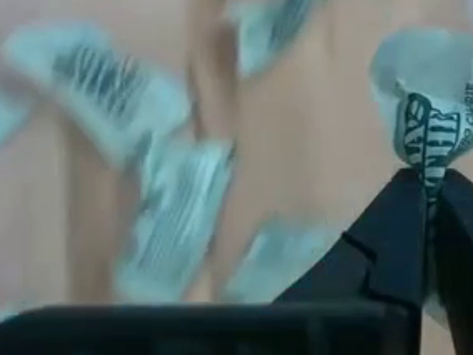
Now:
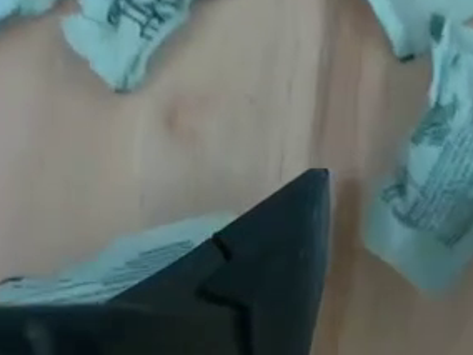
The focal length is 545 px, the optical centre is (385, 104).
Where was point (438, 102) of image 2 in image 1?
[149, 193]
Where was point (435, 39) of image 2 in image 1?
[144, 152]
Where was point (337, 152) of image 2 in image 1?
[87, 242]
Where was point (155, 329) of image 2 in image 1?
on the gripper
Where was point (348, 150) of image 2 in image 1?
[96, 239]
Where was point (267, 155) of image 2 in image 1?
[34, 259]
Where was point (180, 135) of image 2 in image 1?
out of view
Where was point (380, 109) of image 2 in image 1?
[115, 206]
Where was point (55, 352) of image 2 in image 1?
on the gripper
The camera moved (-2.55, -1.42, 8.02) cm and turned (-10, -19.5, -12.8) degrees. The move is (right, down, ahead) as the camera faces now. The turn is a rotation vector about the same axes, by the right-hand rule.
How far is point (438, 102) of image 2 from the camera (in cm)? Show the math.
Match in image 1: (149, 193)
Lens distortion: small
Corrected for the turn = (149, 193) rotated by (10, 19.5, 12.8) degrees = (345, 64)
Disparity in x = 345 - 438 = -93 px
Pixels from centre = 345 - 385 = -40 px
Depth = (focal length · move right - pixels from centre · move ahead) / disparity = (545 · (-2.55) - (-40) · 8.02) / (-93) = (-1389.75 - (-320.8)) / (-93) = -1068.95 / (-93) = 11.5 cm
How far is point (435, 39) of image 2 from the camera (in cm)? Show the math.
Match in image 1: (144, 152)
Lens distortion: small
Corrected for the turn = (144, 152) rotated by (10, 19.5, 12.8) degrees = (348, 26)
Disparity in x = 348 - 435 = -87 px
Pixels from centre = 348 - 385 = -37 px
Depth = (focal length · move right - pixels from centre · move ahead) / disparity = (545 · (-2.55) - (-37) · 8.02) / (-87) = (-1389.75 - (-296.74)) / (-87) = -1093.01 / (-87) = 12.6 cm
